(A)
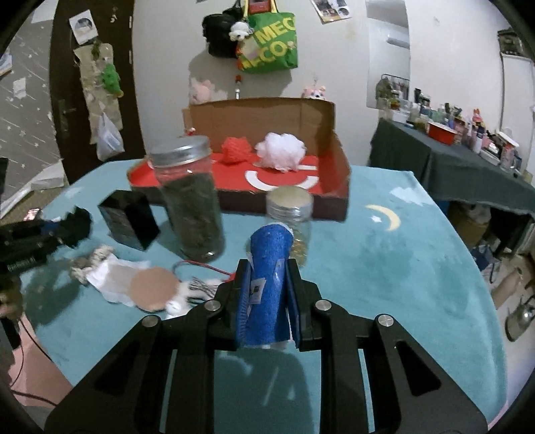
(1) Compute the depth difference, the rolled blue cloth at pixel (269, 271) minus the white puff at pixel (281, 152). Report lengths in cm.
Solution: -27.1 centimetres
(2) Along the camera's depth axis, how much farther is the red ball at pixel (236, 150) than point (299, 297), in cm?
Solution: 33.1 centimetres
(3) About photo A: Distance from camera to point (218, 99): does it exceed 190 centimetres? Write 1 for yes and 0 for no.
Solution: 0
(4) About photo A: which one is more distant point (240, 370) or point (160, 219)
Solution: point (160, 219)
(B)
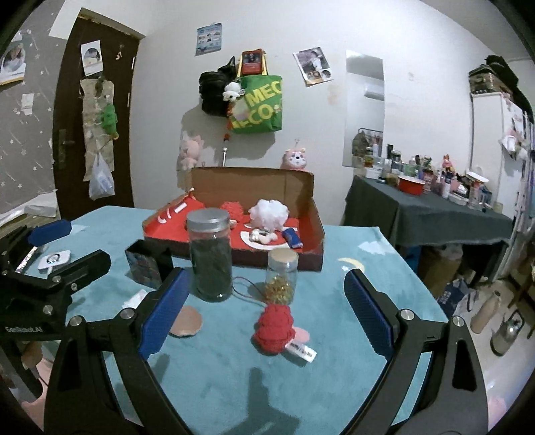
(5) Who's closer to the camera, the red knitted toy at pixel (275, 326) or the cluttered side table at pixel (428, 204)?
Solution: the red knitted toy
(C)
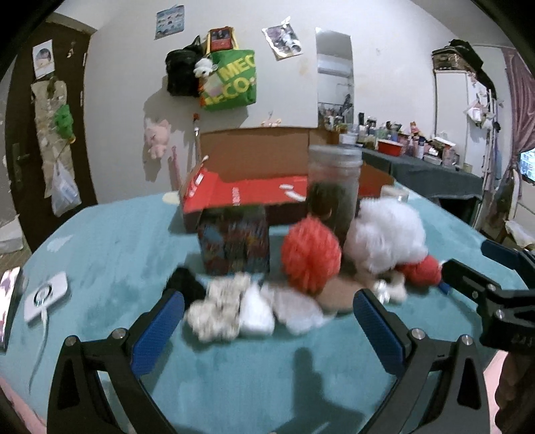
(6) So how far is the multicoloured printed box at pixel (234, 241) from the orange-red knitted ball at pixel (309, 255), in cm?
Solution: 7.6 centimetres
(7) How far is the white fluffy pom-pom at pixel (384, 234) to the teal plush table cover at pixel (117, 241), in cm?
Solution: 37.2 centimetres
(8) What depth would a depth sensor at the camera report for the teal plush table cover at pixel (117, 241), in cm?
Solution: 27.5 centimetres
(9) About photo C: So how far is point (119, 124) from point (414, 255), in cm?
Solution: 165.0 centimetres
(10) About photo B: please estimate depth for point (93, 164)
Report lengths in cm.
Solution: 102.6 centimetres
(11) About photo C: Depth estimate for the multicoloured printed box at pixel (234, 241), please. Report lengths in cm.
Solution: 19.2 centimetres
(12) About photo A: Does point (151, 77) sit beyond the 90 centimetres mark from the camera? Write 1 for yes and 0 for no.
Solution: 1
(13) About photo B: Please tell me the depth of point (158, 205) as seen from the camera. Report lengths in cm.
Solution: 162.1 centimetres
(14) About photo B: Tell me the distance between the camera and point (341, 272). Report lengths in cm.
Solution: 35.5 centimetres
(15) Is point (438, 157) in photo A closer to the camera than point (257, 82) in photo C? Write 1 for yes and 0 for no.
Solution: 1
